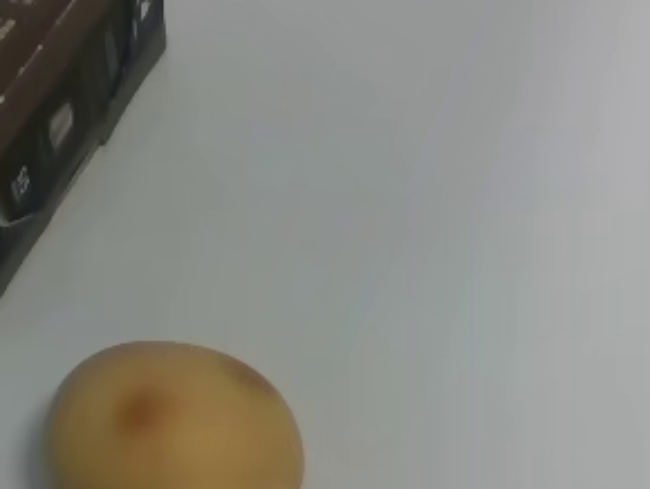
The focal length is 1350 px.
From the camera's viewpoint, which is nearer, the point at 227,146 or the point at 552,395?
the point at 552,395

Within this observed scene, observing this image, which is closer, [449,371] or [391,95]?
[449,371]

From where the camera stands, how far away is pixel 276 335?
44.5cm

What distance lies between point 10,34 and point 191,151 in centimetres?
9.0

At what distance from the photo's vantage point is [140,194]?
0.482 meters

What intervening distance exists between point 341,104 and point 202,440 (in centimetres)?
19.1

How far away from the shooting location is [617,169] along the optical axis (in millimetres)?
495

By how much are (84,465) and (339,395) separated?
0.097 m

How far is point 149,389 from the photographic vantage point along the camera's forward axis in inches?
14.47

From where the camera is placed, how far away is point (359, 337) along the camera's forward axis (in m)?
0.445

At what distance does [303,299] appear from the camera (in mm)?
454

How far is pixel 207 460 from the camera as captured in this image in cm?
35.7

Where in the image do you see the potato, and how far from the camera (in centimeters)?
[178,454], 35.6 centimeters

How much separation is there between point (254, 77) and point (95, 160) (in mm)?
72

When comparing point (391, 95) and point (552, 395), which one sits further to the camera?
point (391, 95)

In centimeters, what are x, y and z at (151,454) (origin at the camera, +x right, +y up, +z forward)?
(-4.6, -5.6, 35.7)

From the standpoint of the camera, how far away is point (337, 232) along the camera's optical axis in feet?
1.554

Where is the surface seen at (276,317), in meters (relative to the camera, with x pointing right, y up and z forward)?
(-0.016, -0.024, 0.449)
